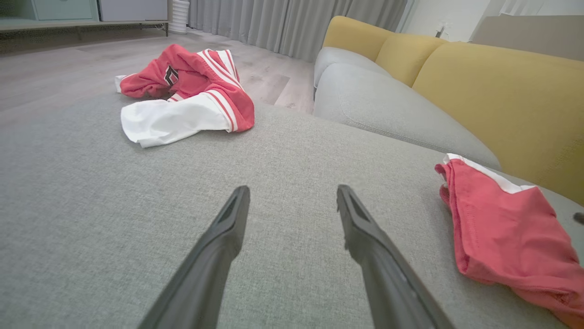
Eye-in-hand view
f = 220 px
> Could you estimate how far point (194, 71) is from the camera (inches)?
12.3 in or so.
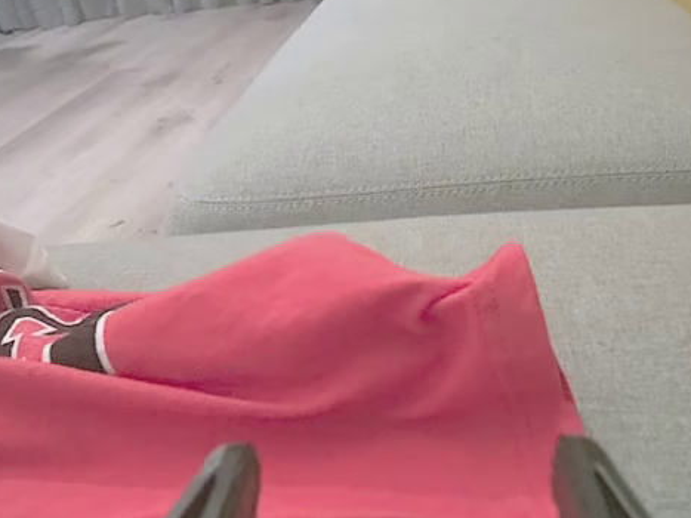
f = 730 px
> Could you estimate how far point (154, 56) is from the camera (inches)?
115.0 in or so.
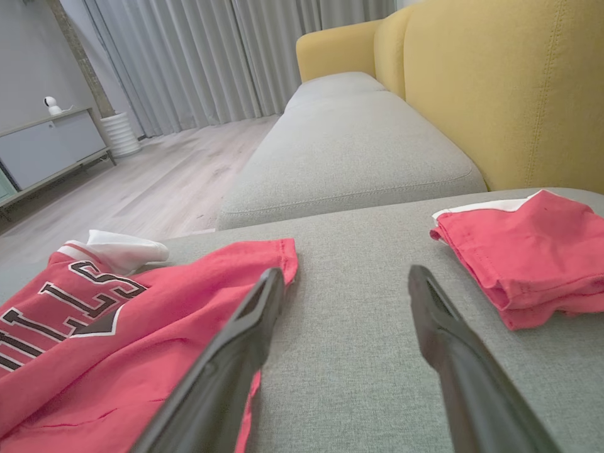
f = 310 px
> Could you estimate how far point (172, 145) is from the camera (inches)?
128.1 in or so.
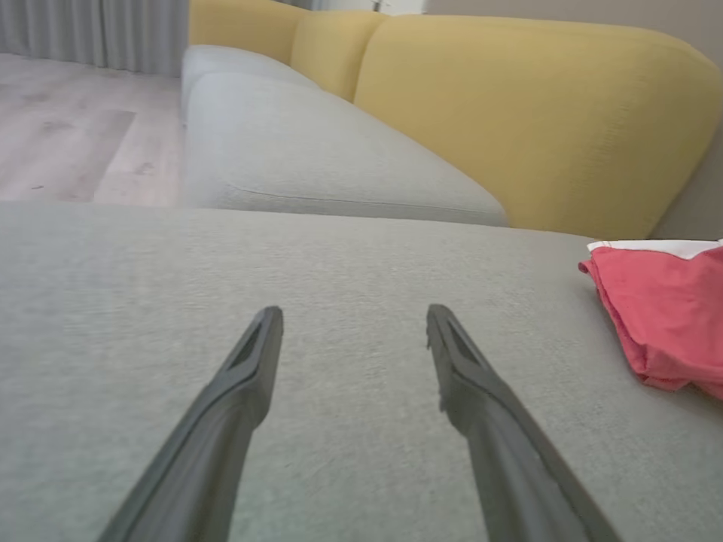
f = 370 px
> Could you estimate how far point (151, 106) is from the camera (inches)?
80.6 in or so.
